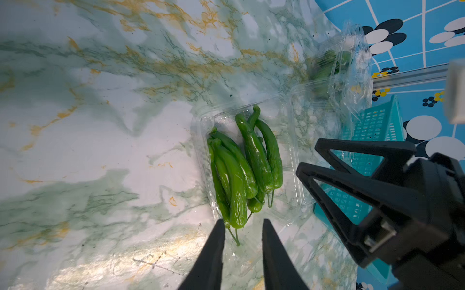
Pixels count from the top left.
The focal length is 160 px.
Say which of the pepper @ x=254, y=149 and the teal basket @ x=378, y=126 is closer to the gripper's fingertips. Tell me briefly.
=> My pick is the pepper.
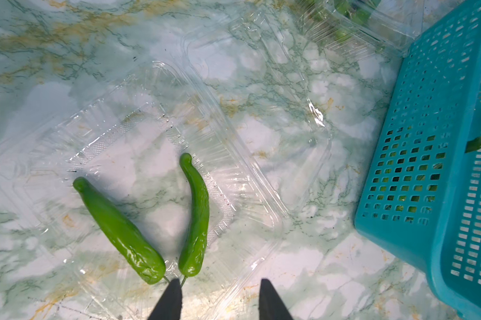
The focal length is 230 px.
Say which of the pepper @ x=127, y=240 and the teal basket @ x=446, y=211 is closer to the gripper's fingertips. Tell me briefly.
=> My pick is the pepper.
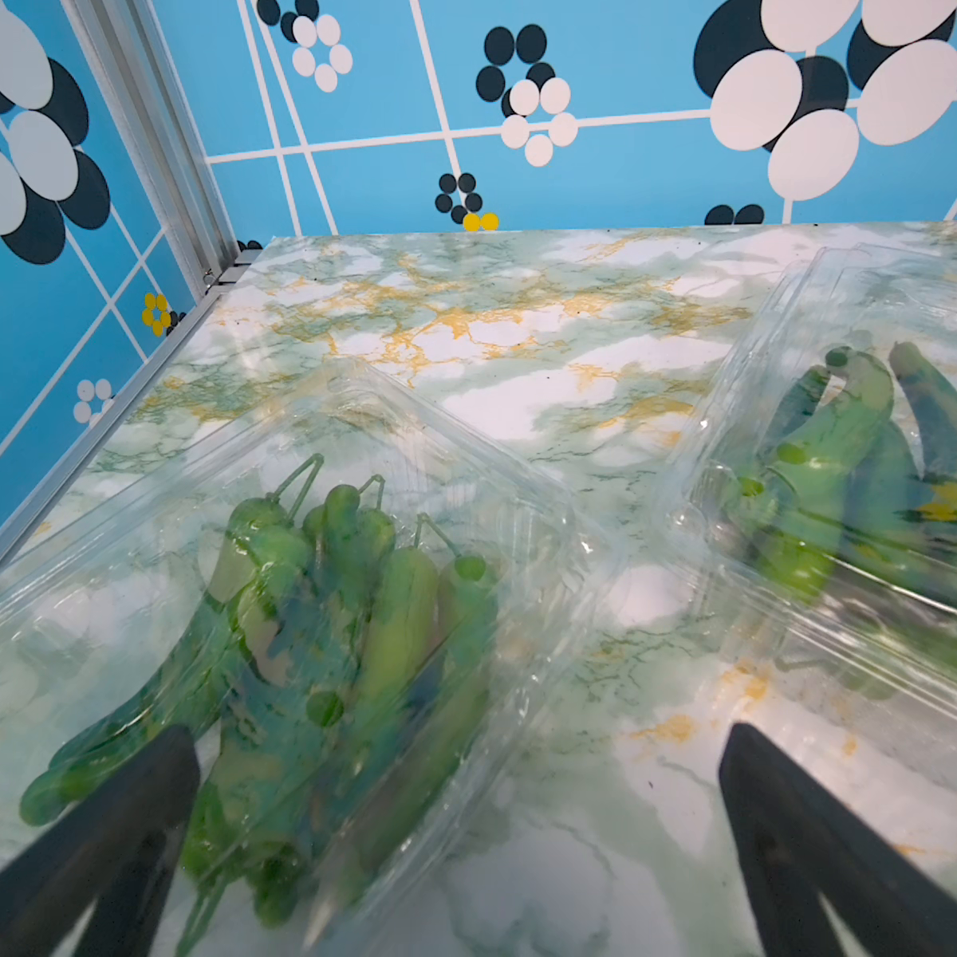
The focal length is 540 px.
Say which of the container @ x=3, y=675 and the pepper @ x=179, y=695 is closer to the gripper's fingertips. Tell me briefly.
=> My pick is the pepper.
